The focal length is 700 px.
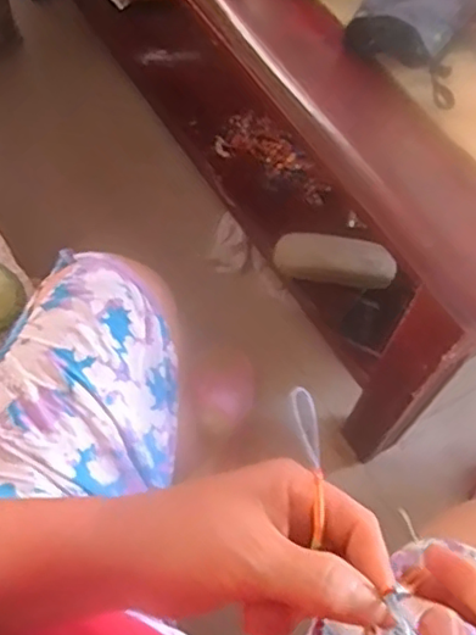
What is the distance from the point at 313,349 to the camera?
3.272ft

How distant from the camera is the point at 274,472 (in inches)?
12.15

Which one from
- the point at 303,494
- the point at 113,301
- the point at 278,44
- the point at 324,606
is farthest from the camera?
the point at 278,44

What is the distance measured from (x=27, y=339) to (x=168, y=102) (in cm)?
65.1

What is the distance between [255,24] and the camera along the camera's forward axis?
690 millimetres

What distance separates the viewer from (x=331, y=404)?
3.241 ft

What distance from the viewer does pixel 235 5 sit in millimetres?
686

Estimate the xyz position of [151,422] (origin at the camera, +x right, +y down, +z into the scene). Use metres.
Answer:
(-0.066, 0.081, 0.538)

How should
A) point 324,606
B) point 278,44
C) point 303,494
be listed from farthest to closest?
point 278,44
point 303,494
point 324,606

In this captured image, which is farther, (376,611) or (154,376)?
(154,376)

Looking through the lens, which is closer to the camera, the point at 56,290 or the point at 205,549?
the point at 205,549

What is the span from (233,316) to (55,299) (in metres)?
0.49

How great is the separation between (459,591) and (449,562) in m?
0.01

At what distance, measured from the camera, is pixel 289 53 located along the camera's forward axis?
27.08 inches

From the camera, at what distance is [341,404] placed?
3.231 feet

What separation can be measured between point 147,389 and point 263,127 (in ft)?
2.03

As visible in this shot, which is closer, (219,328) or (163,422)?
(163,422)

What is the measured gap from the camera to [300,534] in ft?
1.01

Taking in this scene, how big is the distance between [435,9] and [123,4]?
68.2 cm

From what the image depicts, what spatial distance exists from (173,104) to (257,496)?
0.88 m

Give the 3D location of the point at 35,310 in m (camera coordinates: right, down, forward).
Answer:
(-0.152, -0.005, 0.527)

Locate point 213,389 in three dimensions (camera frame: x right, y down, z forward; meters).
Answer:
(-0.034, 0.100, 0.976)

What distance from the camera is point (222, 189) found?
1.00 m
